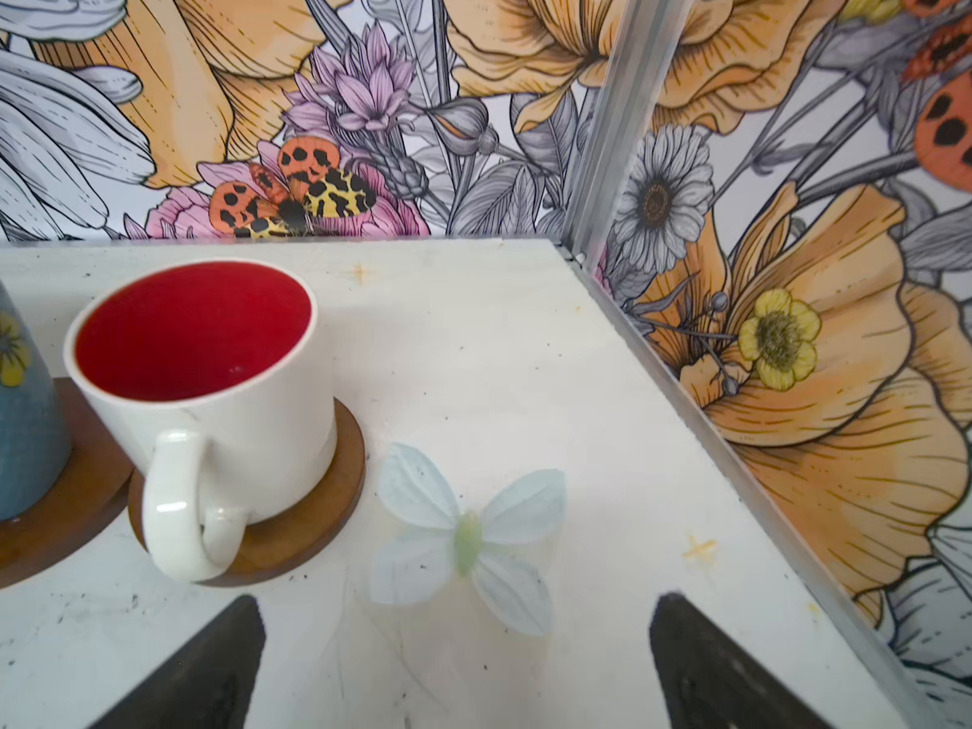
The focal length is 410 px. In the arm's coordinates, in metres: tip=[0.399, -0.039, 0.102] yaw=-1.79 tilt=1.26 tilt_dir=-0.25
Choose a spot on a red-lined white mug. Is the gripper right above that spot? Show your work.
Red-lined white mug: at (197, 354)
Going straight down, the gripper lands at: (428, 707)
Gap right in the picture ≈ -0.118 m
Gap up in the picture ≈ 0.118 m
Picture right, in the arm's axes = (cos(yaw), sin(yaw)) = (cos(-1.79), sin(-1.79)) = (-0.217, -0.976)
Picture up, in the arm's axes = (-sin(yaw), cos(yaw)) = (0.976, -0.217)
Move = gap right · picture right + gap up · picture up = -0.118 · (-0.217, -0.976) + 0.118 · (0.976, -0.217) = (0.141, 0.090) m
New position = tip + move = (0.399, -0.039) + (0.141, 0.090) = (0.540, 0.051) m
Length of the move = √(0.141² + 0.090²) = 0.167 m
Lined up (within 0.02 m)? 0.167 ≥ 0.02, so no
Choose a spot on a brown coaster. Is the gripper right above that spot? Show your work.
Brown coaster: at (287, 538)
Going straight down, the gripper lands at: (428, 707)
Gap right in the picture ≈ -0.067 m
Gap up in the picture ≈ 0.057 m
Picture right, in the arm's axes = (cos(yaw), sin(yaw)) = (cos(-1.79), sin(-1.79)) = (-0.217, -0.976)
Picture up, in the arm's axes = (-sin(yaw), cos(yaw)) = (0.976, -0.217)
Move = gap right · picture right + gap up · picture up = -0.067 · (-0.217, -0.976) + 0.057 · (0.976, -0.217) = (0.070, 0.053) m
New position = tip + move = (0.399, -0.039) + (0.070, 0.053) = (0.469, 0.014) m
Length of the move = √(0.070² + 0.053²) = 0.088 m
Lined up (within 0.02 m)? 0.088 ≥ 0.02, so no
